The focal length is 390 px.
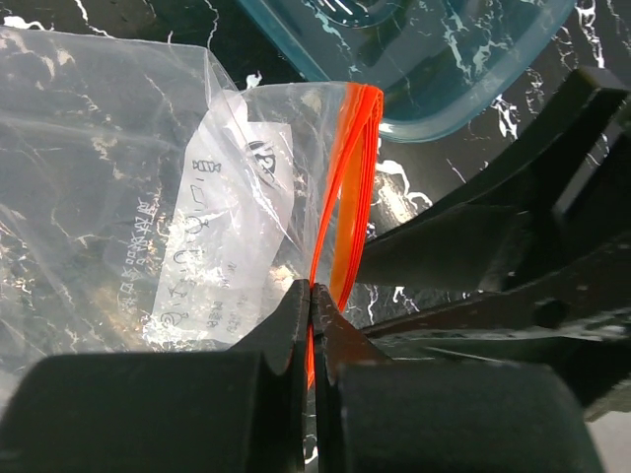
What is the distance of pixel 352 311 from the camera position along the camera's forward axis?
333 millimetres

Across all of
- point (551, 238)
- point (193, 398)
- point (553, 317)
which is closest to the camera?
point (193, 398)

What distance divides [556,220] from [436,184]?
8.27 inches

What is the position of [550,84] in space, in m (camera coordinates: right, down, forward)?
(0.234, -0.156, 0.381)

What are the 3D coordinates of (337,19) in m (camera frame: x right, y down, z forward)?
(0.017, -0.178, 0.307)

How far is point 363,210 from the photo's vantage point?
0.477 feet

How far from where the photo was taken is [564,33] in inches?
15.01

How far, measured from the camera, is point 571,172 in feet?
0.441

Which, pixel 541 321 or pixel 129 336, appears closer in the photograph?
pixel 541 321

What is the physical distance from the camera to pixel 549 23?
0.901ft

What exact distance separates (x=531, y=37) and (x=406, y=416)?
32.3 cm

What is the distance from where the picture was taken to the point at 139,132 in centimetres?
26.9

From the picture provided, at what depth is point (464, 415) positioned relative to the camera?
3.3cm

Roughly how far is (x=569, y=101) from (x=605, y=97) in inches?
0.41

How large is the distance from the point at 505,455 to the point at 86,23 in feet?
1.060

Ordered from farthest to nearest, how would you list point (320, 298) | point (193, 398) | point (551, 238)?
point (551, 238), point (320, 298), point (193, 398)

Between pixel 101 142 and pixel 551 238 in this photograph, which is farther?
pixel 101 142

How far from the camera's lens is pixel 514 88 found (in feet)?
1.207

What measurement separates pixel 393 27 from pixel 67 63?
0.818 feet

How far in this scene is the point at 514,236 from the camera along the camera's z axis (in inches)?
6.10

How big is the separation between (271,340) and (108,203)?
23.3 cm

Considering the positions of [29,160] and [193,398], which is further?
[29,160]

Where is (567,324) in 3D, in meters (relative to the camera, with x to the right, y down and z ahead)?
(0.063, 0.021, 0.096)
